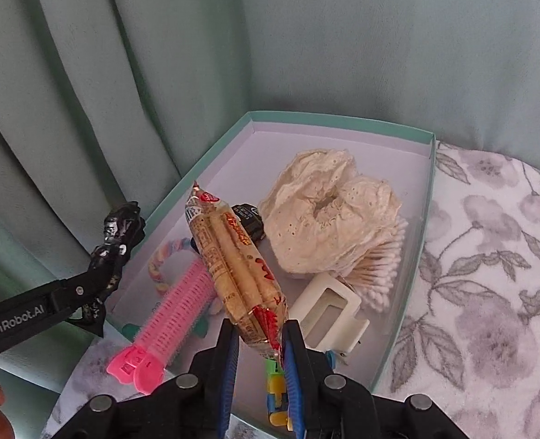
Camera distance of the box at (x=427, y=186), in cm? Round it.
That's 22 centimetres.

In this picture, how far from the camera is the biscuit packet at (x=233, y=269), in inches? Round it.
Somewhere near 5 inches.

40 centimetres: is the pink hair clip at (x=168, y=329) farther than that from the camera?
no

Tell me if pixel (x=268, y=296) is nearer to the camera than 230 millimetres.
yes

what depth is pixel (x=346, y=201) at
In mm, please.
Somewhere near 155 millimetres.

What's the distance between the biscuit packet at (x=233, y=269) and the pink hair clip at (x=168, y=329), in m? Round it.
Roughly 0.07 metres in a straight line.

